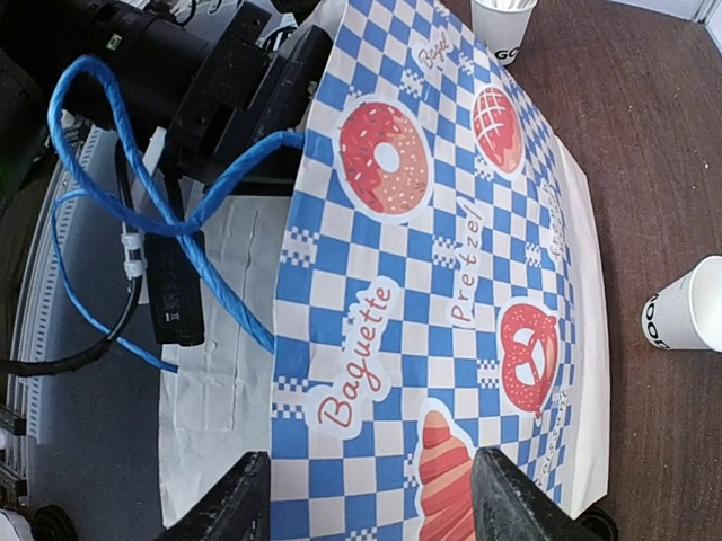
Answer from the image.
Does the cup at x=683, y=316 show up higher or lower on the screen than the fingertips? The cup at x=683, y=316 is higher in the image.
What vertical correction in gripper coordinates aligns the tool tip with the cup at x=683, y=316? Go 5.6 cm down.
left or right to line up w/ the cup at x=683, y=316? From what I can see, right.
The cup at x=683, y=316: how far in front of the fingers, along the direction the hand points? About 15.8 cm along the axis.
